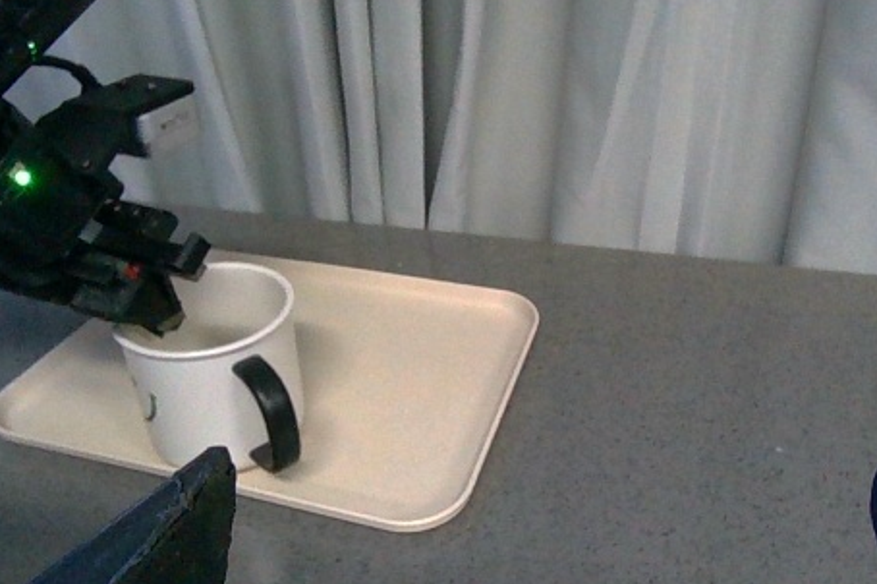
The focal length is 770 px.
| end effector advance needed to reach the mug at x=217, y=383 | 23.8 centimetres |
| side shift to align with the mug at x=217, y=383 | left by 14.7 centimetres |
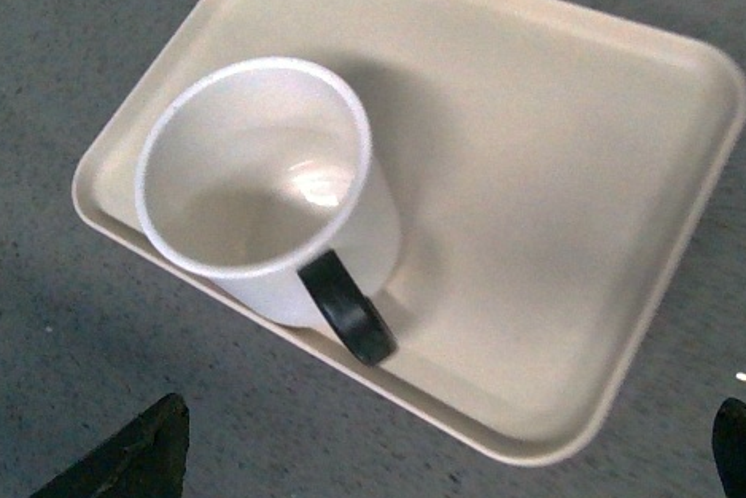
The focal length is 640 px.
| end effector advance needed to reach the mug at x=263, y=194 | 23.0 centimetres |
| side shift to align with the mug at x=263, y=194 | left by 8.0 centimetres |
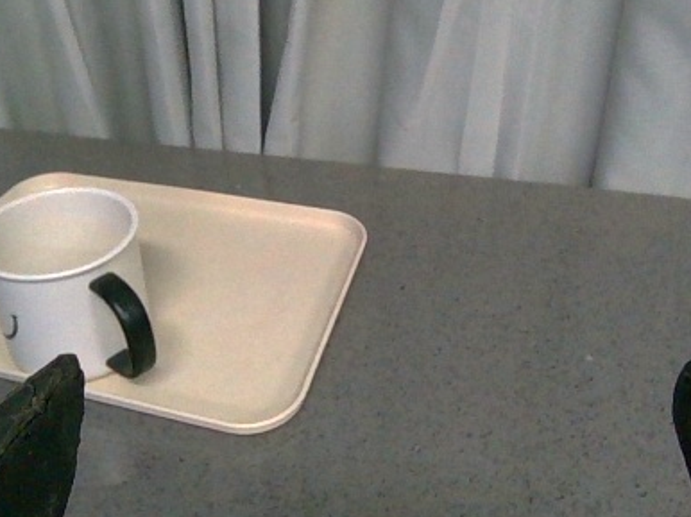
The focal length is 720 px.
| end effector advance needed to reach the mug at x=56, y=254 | 30.9 centimetres |
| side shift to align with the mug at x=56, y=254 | left by 17.9 centimetres |
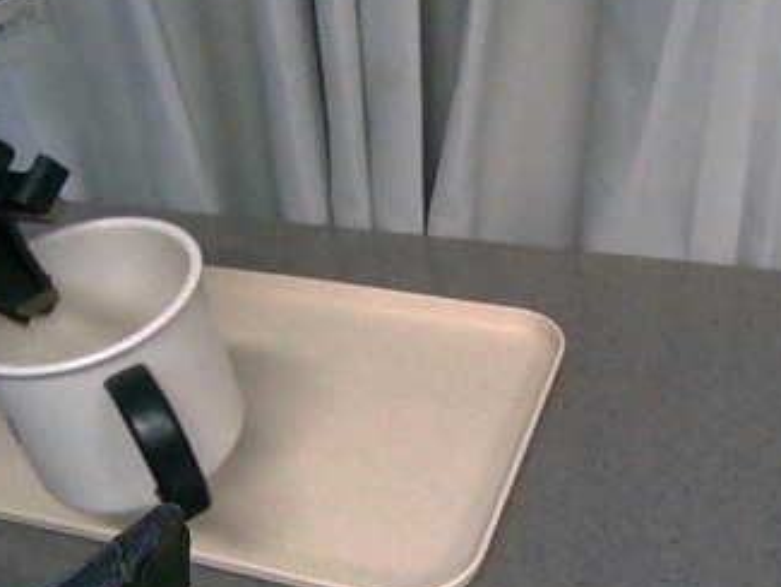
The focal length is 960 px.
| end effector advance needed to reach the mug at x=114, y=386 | 21.9 centimetres |
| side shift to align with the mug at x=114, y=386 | left by 15.5 centimetres |
